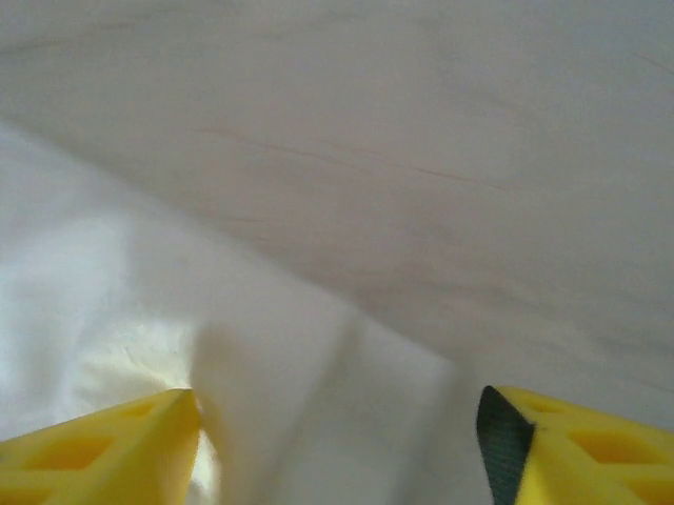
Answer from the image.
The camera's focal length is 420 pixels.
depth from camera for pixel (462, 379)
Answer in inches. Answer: 5.5in
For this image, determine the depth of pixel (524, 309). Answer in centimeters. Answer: 14.2cm
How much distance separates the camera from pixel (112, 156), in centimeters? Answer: 16.5cm
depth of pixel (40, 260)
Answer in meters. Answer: 0.161m
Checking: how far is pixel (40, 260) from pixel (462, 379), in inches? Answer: 6.5in
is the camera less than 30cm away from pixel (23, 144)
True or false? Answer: True
